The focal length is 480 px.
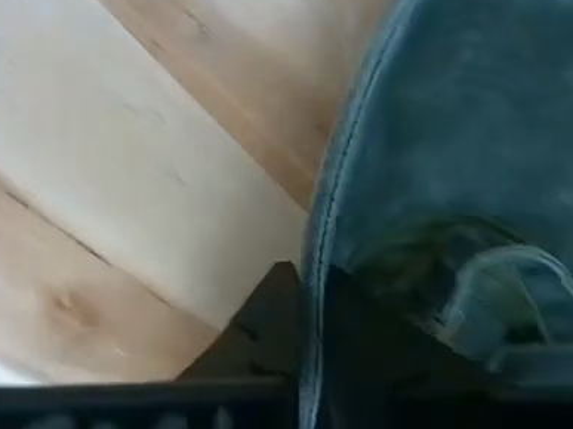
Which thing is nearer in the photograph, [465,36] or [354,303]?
[354,303]

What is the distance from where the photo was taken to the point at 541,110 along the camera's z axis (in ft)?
0.534

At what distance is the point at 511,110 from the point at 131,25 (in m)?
0.122

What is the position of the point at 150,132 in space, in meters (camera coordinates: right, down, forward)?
(-0.040, -0.024, 0.139)

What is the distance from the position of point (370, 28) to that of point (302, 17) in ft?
0.074

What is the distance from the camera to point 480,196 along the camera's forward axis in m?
0.162

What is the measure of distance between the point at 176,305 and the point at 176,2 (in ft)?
0.303

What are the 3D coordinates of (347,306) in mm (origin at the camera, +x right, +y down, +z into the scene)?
(10, 16, 84)

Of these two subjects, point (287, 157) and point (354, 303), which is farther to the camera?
point (287, 157)

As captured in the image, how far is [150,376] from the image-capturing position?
159 millimetres

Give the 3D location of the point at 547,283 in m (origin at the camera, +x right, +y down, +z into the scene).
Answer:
(0.090, 0.024, 0.170)

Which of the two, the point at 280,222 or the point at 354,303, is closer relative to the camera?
the point at 354,303

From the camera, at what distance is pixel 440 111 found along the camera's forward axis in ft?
0.501

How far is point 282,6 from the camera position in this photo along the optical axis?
0.141m

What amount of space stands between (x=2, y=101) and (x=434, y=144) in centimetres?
12.7

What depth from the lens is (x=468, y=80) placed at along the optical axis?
154 millimetres

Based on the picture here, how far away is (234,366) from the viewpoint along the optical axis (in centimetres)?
6.3

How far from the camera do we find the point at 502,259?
0.165 m

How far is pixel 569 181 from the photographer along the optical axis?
0.557 feet

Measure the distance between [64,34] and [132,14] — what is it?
0.062 ft

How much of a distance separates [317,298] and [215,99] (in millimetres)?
75
